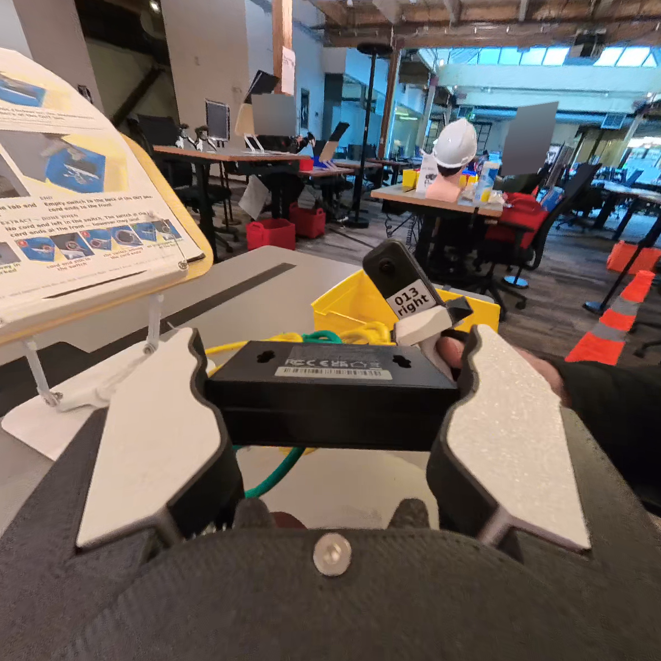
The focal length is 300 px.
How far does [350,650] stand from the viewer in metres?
0.04

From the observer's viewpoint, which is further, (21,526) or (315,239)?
(315,239)

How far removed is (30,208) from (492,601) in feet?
1.57

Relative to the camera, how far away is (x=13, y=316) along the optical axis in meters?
0.27

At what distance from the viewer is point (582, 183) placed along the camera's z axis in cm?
184.9

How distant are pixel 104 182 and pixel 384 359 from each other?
0.46 m

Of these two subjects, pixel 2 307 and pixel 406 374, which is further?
pixel 2 307

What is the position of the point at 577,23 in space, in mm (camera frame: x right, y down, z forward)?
(3913, -4864, 4970)

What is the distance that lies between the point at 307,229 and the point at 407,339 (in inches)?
145.16

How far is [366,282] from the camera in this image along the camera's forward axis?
656 millimetres

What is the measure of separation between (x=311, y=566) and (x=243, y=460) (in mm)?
355

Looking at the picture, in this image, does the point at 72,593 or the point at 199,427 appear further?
the point at 199,427

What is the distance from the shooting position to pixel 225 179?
11.807 feet

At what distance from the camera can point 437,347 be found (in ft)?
0.67

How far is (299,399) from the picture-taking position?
0.10 m

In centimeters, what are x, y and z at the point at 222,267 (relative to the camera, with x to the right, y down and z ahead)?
(-30.7, -17.9, 88.2)

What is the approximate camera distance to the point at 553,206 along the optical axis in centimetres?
198.8
